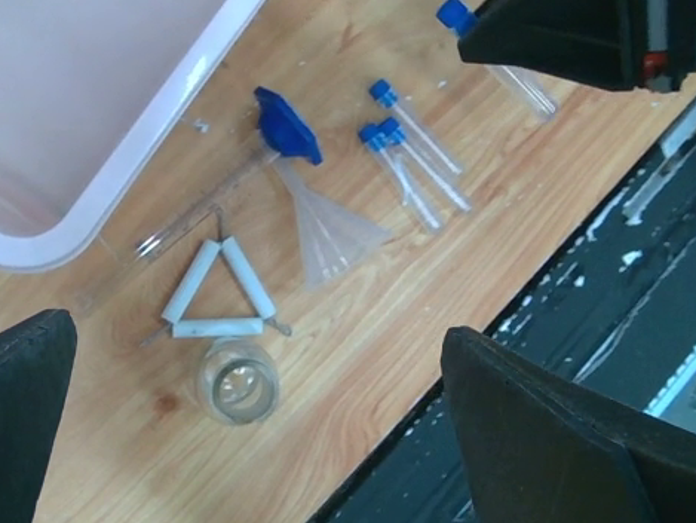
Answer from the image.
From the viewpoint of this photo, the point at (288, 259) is 16 inches away.
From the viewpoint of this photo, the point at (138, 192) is 15 inches away.
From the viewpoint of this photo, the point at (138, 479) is 15 inches away.
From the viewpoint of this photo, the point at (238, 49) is 16 inches away.
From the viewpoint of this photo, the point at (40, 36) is 14 inches away.
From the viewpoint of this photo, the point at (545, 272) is 18 inches away.
